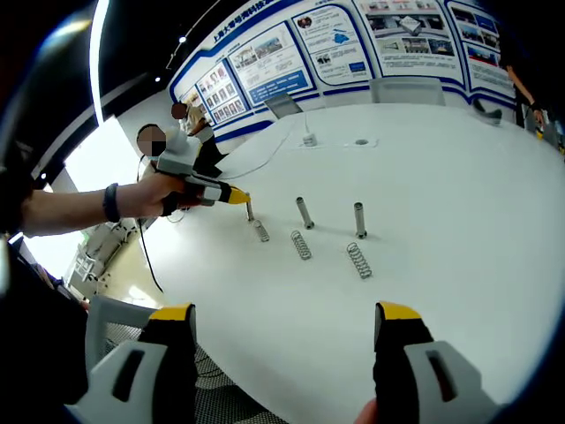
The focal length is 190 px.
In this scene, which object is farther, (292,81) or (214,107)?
(214,107)

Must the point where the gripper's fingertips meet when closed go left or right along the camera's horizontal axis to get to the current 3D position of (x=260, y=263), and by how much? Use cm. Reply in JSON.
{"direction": "left", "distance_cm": 4.4}

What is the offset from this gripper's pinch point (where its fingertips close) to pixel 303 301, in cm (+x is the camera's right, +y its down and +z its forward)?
(1.7, 4.1, 8.9)

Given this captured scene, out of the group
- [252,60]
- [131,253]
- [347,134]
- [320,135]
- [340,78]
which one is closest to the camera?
[347,134]

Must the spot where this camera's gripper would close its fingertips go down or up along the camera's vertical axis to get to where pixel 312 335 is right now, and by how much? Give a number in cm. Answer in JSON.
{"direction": "down", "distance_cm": 6.8}

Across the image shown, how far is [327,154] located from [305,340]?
0.448m

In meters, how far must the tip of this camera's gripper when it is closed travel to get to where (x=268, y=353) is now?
0.110

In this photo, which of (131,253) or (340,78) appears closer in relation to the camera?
(340,78)

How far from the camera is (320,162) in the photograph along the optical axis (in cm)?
46.3

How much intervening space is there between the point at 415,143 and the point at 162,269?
2.381ft

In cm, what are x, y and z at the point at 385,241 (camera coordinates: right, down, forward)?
(13.7, 3.1, 22.9)

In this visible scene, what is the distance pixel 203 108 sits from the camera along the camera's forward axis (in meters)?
3.055

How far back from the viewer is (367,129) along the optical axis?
53.4 centimetres

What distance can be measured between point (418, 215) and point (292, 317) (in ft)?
0.767

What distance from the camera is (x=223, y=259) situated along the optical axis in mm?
325

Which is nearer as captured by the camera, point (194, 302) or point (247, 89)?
point (194, 302)

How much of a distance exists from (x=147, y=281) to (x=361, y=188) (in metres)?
2.460

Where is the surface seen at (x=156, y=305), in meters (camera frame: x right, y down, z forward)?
(-1.297, 0.866, 1.382)

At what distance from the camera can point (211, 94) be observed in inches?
105.98

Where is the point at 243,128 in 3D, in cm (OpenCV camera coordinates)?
(-77.2, -162.6, 300.7)

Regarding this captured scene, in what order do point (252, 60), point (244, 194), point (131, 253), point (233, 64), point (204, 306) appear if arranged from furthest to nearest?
point (131, 253)
point (233, 64)
point (252, 60)
point (244, 194)
point (204, 306)

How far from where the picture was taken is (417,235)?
0.213 meters

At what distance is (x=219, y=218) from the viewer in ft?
1.452

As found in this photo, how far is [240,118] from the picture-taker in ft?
9.372

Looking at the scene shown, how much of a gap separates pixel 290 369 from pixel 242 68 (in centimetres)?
312.0

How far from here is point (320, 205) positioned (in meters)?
0.337

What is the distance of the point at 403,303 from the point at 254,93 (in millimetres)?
3006
